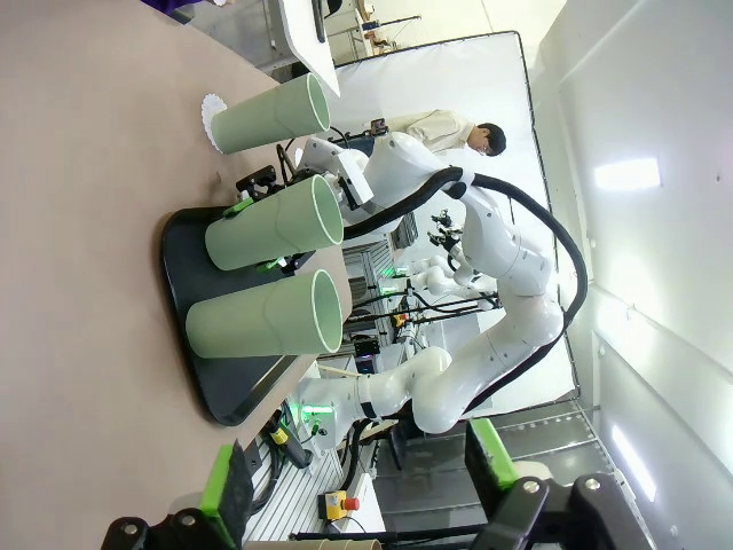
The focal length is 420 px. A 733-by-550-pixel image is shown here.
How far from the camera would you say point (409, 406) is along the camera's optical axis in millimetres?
933

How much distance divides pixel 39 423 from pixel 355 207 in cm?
47.5

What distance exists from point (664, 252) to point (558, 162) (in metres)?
1.521

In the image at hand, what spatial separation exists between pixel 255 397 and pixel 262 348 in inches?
6.55

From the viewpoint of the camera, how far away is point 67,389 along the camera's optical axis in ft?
0.834

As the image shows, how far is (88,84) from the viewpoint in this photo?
0.991 feet

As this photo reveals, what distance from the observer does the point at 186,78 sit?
48.1cm

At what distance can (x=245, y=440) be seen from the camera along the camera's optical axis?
505 mm

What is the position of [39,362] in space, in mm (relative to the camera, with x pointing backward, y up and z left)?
(-233, -56, 230)

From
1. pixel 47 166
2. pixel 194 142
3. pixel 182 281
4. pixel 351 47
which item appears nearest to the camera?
pixel 47 166

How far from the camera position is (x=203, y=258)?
0.482 meters

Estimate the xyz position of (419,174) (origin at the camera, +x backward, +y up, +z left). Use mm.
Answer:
(-623, 169, -94)

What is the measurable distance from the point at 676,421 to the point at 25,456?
3.457 meters

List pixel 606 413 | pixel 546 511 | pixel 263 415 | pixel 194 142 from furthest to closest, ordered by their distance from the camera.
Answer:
pixel 606 413, pixel 263 415, pixel 194 142, pixel 546 511

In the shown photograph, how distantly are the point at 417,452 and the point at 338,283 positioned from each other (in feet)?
7.922

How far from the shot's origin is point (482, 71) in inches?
115.49

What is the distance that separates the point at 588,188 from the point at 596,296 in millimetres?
1012

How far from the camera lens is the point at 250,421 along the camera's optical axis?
51.9 cm

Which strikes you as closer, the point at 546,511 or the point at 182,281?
the point at 546,511

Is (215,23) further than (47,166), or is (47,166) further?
(215,23)

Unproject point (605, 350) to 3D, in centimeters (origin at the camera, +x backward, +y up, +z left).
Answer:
(-342.3, -62.1, -232.7)

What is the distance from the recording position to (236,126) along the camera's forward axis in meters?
0.537

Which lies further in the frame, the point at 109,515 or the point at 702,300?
the point at 702,300
